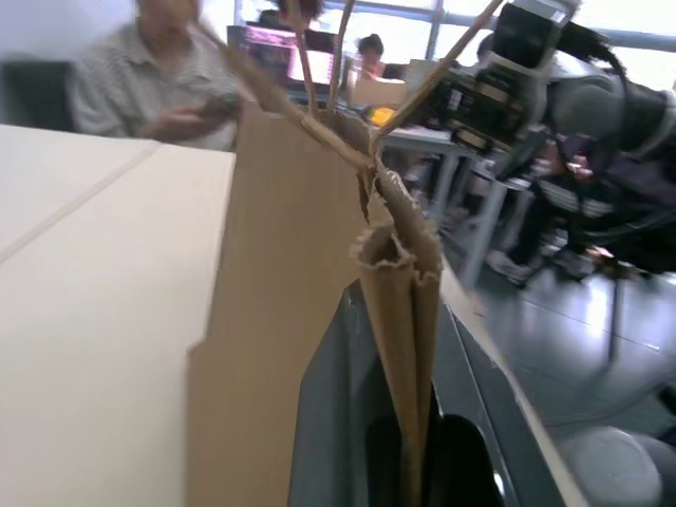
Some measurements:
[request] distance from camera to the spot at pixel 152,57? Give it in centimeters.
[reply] about 98.7 cm
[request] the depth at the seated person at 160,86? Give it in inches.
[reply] about 39.3 in
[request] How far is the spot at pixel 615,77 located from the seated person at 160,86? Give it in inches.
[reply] about 37.9 in
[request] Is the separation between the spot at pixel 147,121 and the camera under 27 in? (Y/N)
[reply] N
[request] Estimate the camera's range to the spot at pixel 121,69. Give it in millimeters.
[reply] about 981 mm
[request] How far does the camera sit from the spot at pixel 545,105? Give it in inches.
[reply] about 13.1 in
